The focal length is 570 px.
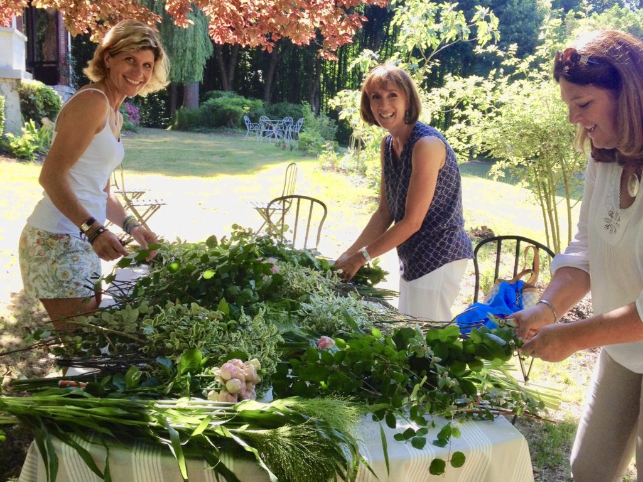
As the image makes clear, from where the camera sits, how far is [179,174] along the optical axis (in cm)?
1167

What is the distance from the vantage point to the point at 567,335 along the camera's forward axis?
1471 millimetres

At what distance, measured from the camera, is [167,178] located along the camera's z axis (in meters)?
11.2

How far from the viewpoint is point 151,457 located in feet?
3.59

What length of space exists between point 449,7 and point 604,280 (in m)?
6.46

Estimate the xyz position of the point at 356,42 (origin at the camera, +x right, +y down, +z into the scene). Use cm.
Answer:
(154, -878, 2525)

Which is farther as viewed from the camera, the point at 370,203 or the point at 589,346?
the point at 370,203

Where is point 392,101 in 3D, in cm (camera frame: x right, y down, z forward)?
(32, -62, 255)

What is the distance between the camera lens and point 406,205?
2469 millimetres

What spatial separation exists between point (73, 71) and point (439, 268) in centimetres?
1711

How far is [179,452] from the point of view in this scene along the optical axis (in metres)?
1.03

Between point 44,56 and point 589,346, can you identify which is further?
point 44,56

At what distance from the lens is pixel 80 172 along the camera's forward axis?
2203mm

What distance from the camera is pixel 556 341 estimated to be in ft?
4.82

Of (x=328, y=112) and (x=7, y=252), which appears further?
(x=328, y=112)

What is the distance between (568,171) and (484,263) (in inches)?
68.5

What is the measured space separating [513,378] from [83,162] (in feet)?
5.67

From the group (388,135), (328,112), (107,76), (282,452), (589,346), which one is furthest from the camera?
(328,112)

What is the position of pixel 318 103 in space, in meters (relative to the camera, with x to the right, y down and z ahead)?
(-0.13, -6.12, 25.38)

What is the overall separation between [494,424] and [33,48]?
1903 centimetres

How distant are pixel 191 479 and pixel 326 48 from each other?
4.79 m

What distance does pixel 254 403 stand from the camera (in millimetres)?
1130

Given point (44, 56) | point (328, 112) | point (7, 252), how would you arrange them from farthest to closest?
point (328, 112) > point (44, 56) > point (7, 252)
